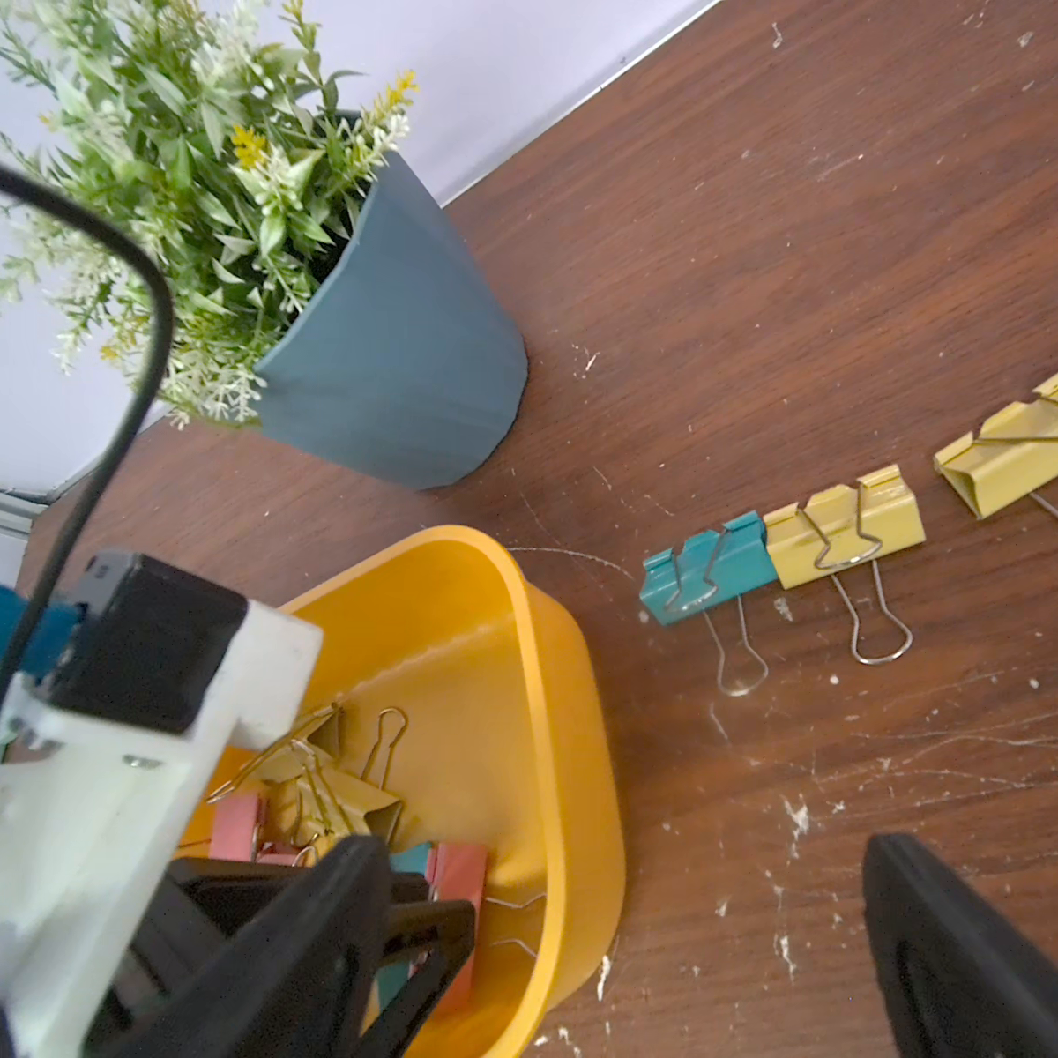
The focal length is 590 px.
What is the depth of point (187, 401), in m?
0.208
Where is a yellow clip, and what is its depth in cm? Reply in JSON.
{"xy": [858, 523], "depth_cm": 20.8}
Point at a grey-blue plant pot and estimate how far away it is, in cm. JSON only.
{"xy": [393, 376], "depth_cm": 24.7}
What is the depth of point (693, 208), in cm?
32.3
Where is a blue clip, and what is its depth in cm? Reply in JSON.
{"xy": [723, 563], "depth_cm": 22.4}
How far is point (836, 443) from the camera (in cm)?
23.9
